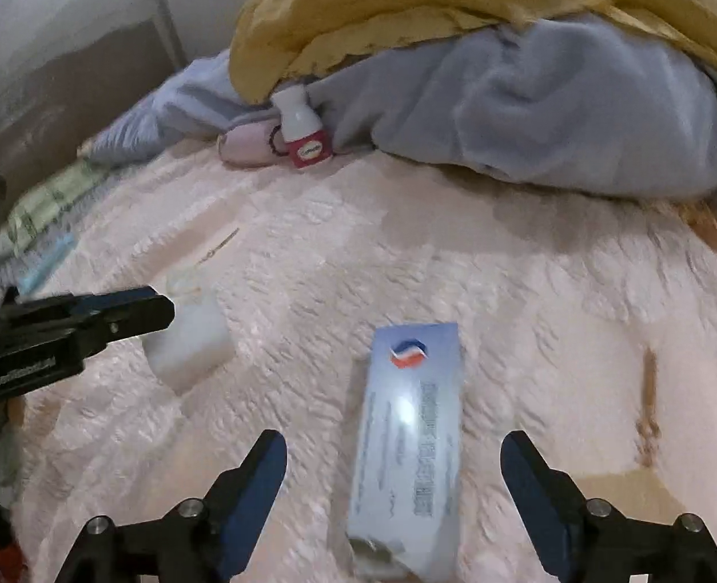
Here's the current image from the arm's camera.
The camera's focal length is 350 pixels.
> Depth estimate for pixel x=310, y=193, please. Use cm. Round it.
35 cm
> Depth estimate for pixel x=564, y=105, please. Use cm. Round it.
17 cm
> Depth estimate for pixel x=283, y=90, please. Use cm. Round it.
37 cm
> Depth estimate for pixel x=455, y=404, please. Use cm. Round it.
14 cm
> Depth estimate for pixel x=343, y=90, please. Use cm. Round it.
33 cm
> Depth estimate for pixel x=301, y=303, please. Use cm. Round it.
25 cm
